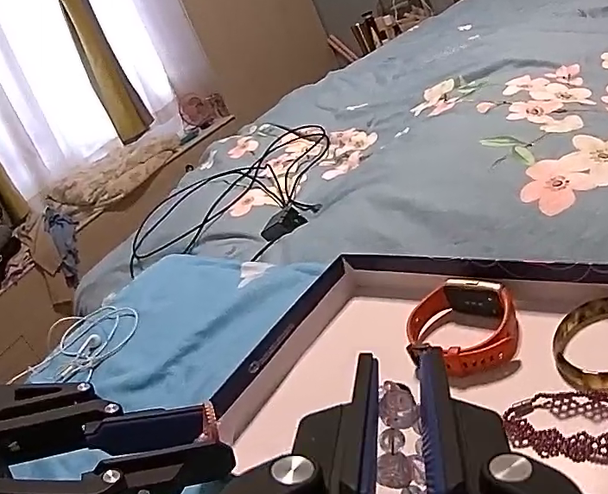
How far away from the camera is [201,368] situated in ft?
1.343

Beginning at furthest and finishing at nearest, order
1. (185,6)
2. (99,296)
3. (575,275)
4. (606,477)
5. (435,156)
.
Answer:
(185,6) → (99,296) → (435,156) → (575,275) → (606,477)

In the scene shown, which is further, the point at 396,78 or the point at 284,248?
the point at 396,78

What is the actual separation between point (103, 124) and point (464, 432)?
2785 millimetres

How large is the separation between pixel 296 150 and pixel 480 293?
86.2cm

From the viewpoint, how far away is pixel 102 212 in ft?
7.250

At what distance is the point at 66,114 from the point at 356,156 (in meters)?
2.034

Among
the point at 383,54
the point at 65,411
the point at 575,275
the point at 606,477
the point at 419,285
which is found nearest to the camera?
the point at 606,477

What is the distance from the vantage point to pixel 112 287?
1.044 metres

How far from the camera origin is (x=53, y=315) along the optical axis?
2068 millimetres

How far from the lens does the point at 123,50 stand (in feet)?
8.435

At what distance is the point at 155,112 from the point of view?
8.980ft

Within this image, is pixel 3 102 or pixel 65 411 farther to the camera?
pixel 3 102

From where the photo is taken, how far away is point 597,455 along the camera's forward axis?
20.2cm

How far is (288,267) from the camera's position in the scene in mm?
478

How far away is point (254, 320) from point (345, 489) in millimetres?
359

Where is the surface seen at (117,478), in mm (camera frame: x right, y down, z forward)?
(-72, 84, 175)

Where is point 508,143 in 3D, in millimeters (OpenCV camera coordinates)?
(237, -122, 581)

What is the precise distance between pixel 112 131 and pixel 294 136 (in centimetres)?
174.7

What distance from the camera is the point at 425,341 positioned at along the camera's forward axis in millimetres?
324

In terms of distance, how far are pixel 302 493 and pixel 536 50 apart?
95.0 cm

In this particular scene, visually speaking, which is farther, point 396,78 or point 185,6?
point 185,6

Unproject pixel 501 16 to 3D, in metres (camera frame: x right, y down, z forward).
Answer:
(0.549, -0.670, 1.353)
